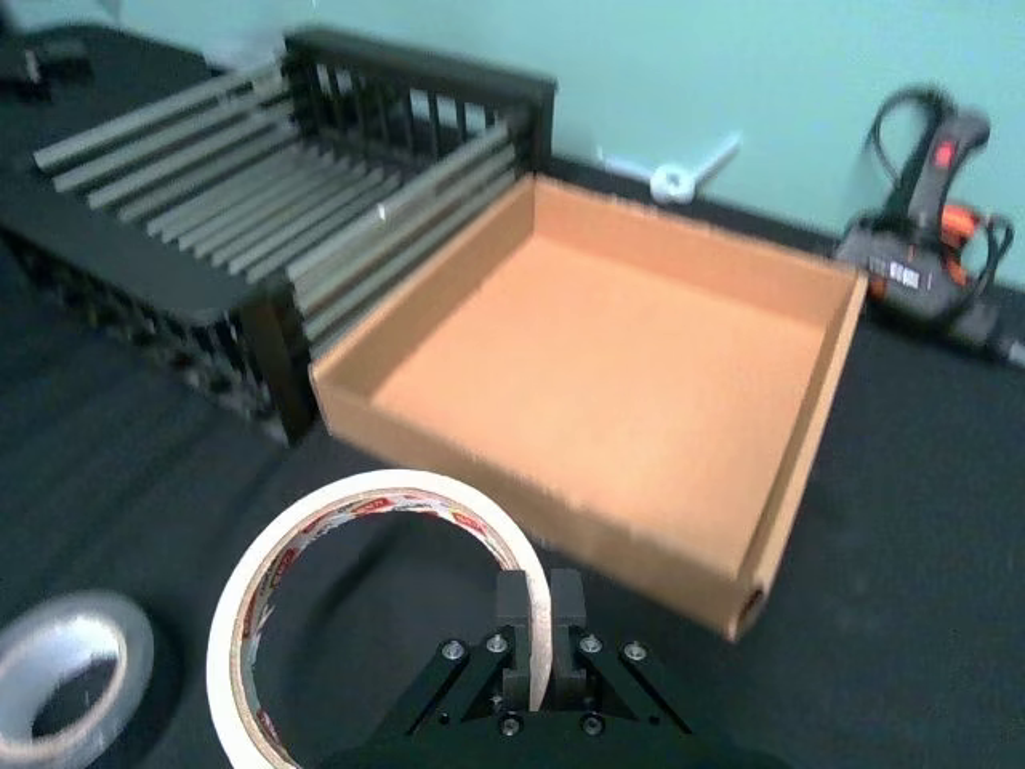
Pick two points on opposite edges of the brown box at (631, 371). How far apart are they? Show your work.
Physical size ≈ 20.0 cm
Edge pixels: (425, 267), (810, 463)
Size in the image = √((810 − 425)² + (463 − 267)²) = 432 px
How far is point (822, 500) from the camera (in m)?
0.271
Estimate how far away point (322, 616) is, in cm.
23.7
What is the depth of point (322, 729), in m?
0.210
